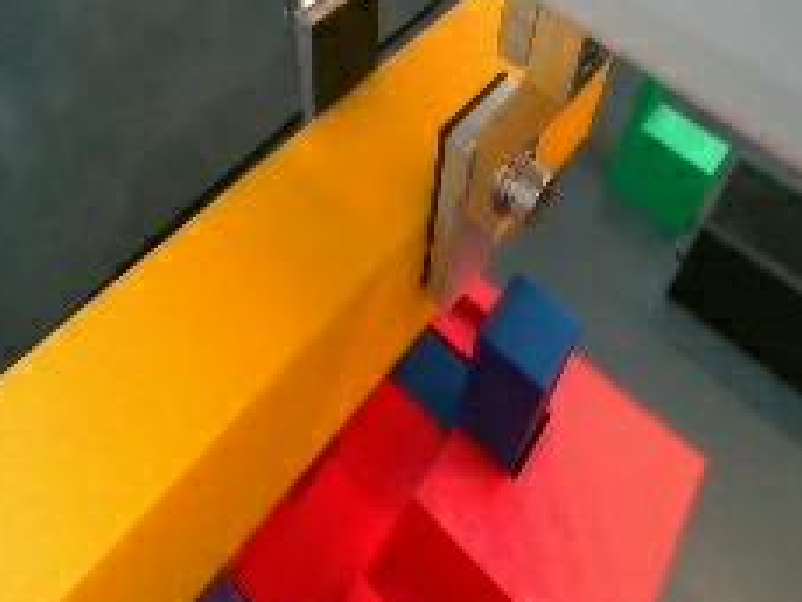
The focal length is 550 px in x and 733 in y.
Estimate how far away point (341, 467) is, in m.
0.25
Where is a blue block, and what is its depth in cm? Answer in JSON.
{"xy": [523, 344], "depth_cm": 20.4}
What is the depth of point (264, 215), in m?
0.12
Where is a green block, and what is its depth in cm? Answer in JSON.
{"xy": [663, 166], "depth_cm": 36.8}
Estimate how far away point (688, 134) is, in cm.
36.4
